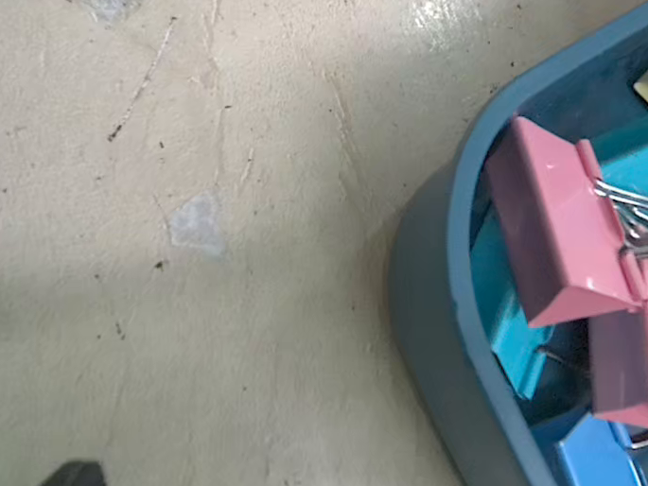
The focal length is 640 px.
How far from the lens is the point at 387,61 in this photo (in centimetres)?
20.1

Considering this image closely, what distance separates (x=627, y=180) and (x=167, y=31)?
14.1cm

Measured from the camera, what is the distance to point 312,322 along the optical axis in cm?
18.3

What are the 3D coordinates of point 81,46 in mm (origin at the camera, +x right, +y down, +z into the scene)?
(-65, -51, 176)

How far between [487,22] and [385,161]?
66 millimetres

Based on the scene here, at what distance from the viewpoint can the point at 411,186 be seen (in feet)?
0.646

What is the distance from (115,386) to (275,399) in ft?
0.129

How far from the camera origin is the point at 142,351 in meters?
0.171

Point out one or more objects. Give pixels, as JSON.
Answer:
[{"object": "teal-blue storage box", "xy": [441, 290]}]

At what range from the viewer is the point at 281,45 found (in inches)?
7.54

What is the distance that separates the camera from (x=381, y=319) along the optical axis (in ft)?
0.615

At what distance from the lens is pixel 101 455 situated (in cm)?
16.5

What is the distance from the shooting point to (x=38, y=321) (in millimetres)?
165

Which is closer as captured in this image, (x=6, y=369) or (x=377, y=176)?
(x=6, y=369)

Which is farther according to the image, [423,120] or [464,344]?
[423,120]

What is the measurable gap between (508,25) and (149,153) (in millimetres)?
130

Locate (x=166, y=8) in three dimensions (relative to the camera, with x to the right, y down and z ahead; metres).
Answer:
(-0.045, -0.064, 0.184)

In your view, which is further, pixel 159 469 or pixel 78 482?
pixel 159 469
